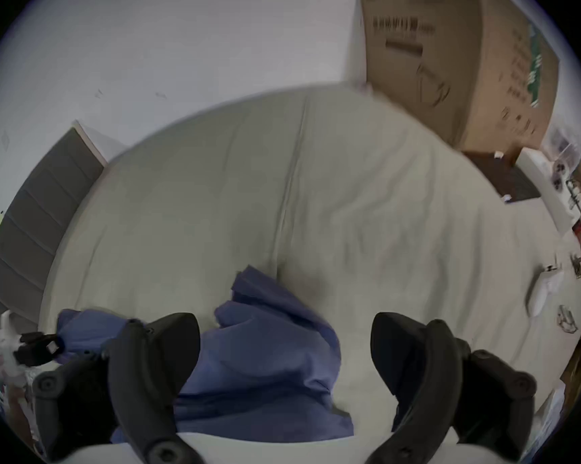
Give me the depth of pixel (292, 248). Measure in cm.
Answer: 23.1 centimeters
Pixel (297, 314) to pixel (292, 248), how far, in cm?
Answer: 8.7 centimeters
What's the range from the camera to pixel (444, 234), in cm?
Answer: 20.2 centimeters
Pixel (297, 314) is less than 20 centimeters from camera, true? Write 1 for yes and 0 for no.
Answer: 1
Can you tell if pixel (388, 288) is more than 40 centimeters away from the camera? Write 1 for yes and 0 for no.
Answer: 0
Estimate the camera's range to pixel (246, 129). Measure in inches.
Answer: 17.2 inches
